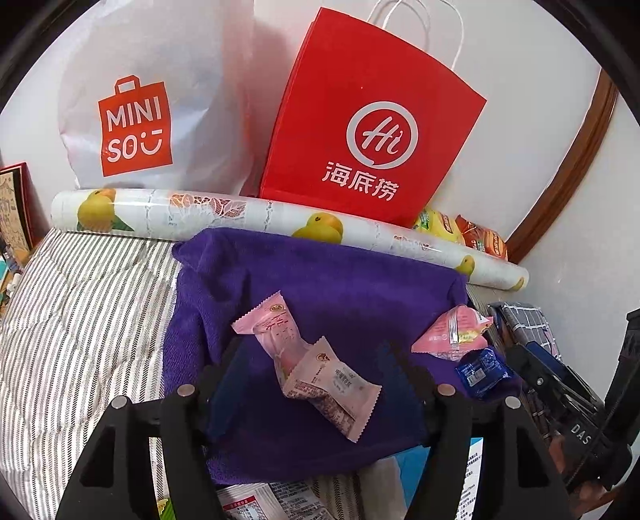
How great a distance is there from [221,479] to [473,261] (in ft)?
1.362

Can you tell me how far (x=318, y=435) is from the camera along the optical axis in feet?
0.505

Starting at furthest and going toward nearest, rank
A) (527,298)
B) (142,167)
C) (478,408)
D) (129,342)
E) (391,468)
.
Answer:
(527,298), (142,167), (129,342), (391,468), (478,408)

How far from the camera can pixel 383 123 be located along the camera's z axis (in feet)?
0.722

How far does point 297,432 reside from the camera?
5.93 inches

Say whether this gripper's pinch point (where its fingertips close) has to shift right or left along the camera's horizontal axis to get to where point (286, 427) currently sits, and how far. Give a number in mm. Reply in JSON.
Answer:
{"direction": "left", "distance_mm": 21}

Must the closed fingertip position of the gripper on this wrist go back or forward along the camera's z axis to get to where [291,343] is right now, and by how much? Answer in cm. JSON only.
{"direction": "forward", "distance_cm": 5.0}

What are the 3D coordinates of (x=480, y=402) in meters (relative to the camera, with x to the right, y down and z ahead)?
(0.061, 0.046, 0.067)

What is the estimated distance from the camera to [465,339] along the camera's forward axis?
212 millimetres

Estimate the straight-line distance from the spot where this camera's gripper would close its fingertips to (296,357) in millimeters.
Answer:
51

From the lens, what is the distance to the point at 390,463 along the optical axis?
0.372 feet

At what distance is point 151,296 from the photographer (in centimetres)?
18.9

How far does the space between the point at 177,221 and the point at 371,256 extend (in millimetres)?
214

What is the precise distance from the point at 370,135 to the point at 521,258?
0.645m

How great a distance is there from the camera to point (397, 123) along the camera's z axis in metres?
0.220

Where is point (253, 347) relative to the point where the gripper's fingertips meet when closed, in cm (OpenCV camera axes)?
(-5.0, 2.1, 5.7)

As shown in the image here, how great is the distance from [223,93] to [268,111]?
0.133m

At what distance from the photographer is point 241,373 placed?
9.6 centimetres

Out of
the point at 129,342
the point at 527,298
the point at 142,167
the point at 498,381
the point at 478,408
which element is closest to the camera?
the point at 478,408

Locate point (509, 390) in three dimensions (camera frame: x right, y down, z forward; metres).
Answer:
(0.229, 0.133, 0.200)

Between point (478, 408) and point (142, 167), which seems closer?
point (478, 408)

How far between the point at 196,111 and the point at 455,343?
0.336 metres

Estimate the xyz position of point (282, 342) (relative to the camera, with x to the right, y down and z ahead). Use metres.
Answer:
(-0.025, 0.048, 0.177)

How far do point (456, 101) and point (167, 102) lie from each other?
0.998 ft

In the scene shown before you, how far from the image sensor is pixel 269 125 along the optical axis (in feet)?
0.983

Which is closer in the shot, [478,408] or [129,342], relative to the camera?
[478,408]

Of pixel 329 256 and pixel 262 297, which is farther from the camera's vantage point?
pixel 329 256
